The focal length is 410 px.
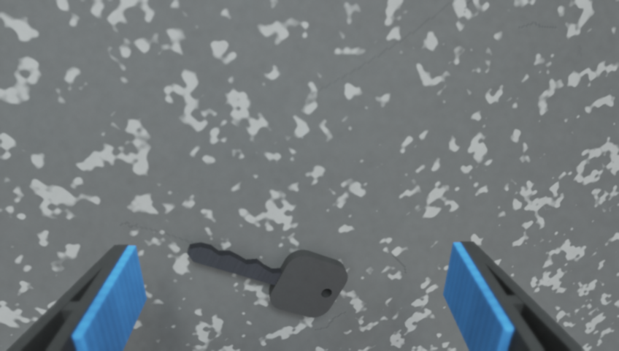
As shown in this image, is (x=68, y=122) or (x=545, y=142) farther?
(x=545, y=142)

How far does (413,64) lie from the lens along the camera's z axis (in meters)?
0.124

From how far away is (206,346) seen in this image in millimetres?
155

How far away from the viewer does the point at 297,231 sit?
14.1cm

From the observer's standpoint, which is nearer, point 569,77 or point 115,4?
point 115,4

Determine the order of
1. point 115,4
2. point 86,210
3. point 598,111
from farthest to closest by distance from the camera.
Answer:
point 598,111, point 86,210, point 115,4

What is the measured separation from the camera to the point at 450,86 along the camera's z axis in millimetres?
130

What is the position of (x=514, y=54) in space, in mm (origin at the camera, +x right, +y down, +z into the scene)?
(64, -38, 130)

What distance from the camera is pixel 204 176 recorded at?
12.6 centimetres

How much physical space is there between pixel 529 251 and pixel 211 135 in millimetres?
134

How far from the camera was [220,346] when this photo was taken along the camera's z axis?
0.511ft

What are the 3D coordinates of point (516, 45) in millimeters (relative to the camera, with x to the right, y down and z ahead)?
(64, -40, 128)

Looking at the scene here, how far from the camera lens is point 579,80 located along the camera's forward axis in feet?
0.453

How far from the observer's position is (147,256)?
0.134 m

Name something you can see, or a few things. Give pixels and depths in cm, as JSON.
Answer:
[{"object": "key", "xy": [286, 281], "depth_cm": 14.4}]

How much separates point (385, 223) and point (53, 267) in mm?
109

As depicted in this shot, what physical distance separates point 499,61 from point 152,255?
127mm

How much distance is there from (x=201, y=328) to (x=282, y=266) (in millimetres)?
39
